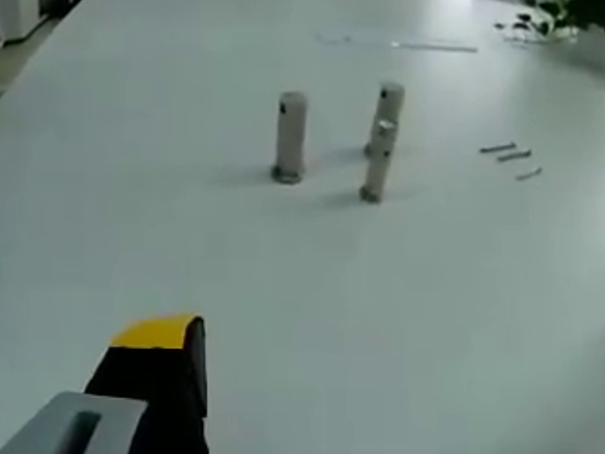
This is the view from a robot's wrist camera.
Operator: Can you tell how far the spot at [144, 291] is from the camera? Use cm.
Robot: 20.9
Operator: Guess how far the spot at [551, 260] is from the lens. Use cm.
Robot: 24.1
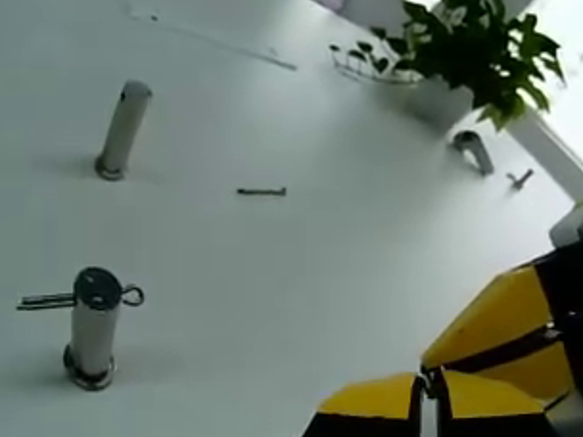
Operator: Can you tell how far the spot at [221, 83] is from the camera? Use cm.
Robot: 44.3
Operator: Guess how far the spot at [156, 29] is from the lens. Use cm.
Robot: 44.4
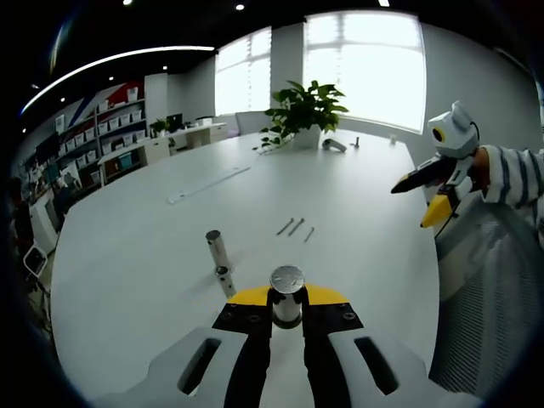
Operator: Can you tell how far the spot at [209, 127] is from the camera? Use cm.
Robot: 280.4
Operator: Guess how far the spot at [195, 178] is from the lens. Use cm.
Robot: 53.0
